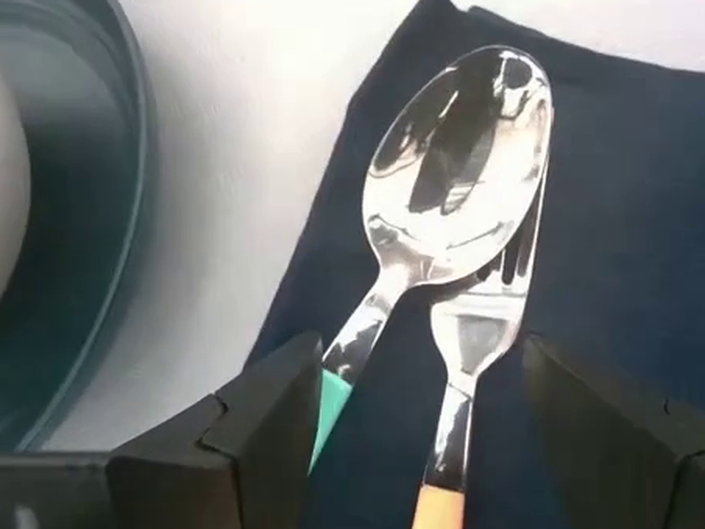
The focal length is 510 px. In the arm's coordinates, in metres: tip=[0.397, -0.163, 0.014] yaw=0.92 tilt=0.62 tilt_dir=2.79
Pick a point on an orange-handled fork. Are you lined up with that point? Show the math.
Orange-handled fork: at (473, 345)
Spot straight below the gripper: (431, 352)
Offset right in the picture ≈ 0.010 m
Offset up in the picture ≈ 0.001 m
Picture right, in the arm's axes = (cos(yaw), sin(yaw)) = (cos(0.92), sin(0.92)) = (0.606, 0.796)
Picture up, in the arm's axes = (-sin(yaw), cos(yaw)) = (-0.796, 0.606)
Move = offset right * picture right + offset up * picture up = 0.010 * (0.606, 0.796) + 0.001 * (-0.796, 0.606) = (0.005, 0.009) m
Goal = tip + move = (0.397, -0.163) + (0.005, 0.009) = (0.402, -0.154) m
Distance to move = sqrt(0.005^2 + 0.009^2) = 0.010 m
Lined up (within 0.02 m)? 0.010 < 0.02, so yes
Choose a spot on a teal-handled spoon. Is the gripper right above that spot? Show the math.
Teal-handled spoon: at (457, 127)
Spot straight below the gripper: (431, 352)
Offset right in the picture ≈ 0.009 m
Offset up in the picture ≈ 0.059 m
Picture right, in the arm's axes = (cos(yaw), sin(yaw)) = (cos(0.92), sin(0.92)) = (0.606, 0.796)
Picture up, in the arm's axes = (-sin(yaw), cos(yaw)) = (-0.796, 0.606)
Move = offset right * picture right + offset up * picture up = 0.009 * (0.606, 0.796) + 0.059 * (-0.796, 0.606) = (-0.042, 0.043) m
Goal = tip + move = (0.397, -0.163) + (-0.042, 0.043) = (0.355, -0.120) m
Distance to move = sqrt((-0.042)^2 + 0.043^2) = 0.060 m
Lined up (within 0.02 m)? 0.060 >= 0.02, so no
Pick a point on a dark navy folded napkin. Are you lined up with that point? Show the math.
Dark navy folded napkin: at (683, 244)
Spot straight below the gripper: (431, 352)
Offset right in the picture ≈ 0.062 m
Offset up in the picture ≈ 0.026 m
Picture right, in the arm's axes = (cos(yaw), sin(yaw)) = (cos(0.92), sin(0.92)) = (0.606, 0.796)
Picture up, in the arm's axes = (-sin(yaw), cos(yaw)) = (-0.796, 0.606)
Move = offset right * picture right + offset up * picture up = 0.062 * (0.606, 0.796) + 0.026 * (-0.796, 0.606) = (0.017, 0.065) m
Goal = tip + move = (0.397, -0.163) + (0.017, 0.065) = (0.414, -0.098) m
Distance to move = sqrt(0.017^2 + 0.065^2) = 0.067 m
Lined up (within 0.02 m)? 0.067 >= 0.02, so no
